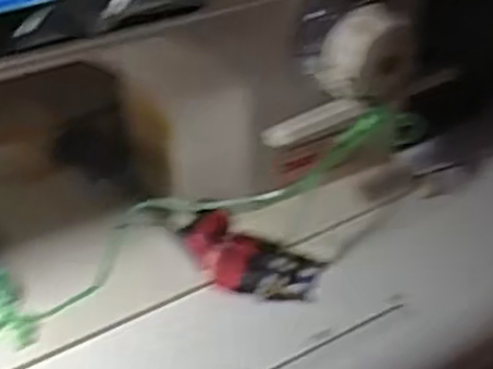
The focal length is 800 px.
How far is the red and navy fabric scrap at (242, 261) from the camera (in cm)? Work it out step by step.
Endpoints: (177, 229), (309, 297)
Real size ≈ 8.2 cm
Apparent size = sqrt((309 - 177)^2 + (297 - 229)^2) = 148 px
Depth = focal length * real size / apparent size = 800 * 8.2 / 148 = 44.3 cm
